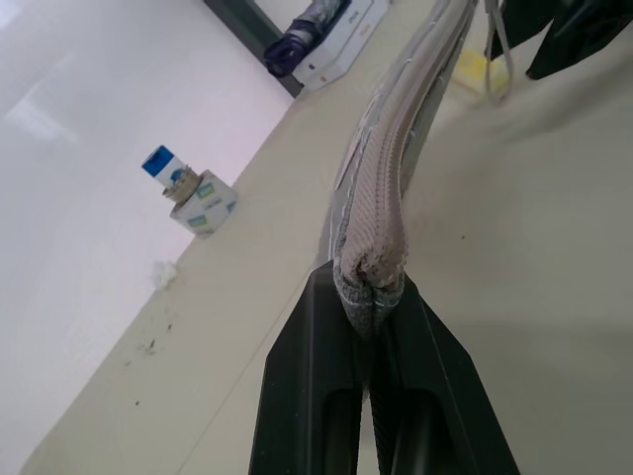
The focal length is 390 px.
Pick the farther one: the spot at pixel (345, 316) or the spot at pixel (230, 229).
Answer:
The spot at pixel (230, 229)
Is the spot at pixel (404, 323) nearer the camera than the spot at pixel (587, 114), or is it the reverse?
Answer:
The spot at pixel (404, 323)
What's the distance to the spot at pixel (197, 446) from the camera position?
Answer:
Around 270 millimeters
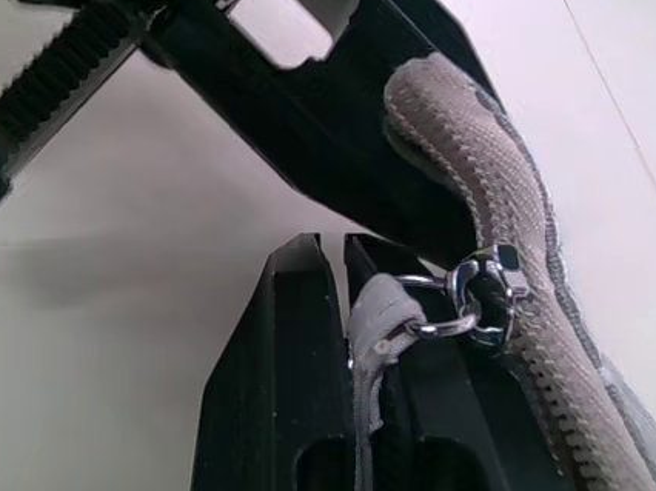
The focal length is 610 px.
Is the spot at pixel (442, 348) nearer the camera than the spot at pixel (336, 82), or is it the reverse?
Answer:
The spot at pixel (442, 348)
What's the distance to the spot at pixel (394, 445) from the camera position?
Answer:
Around 62 millimeters
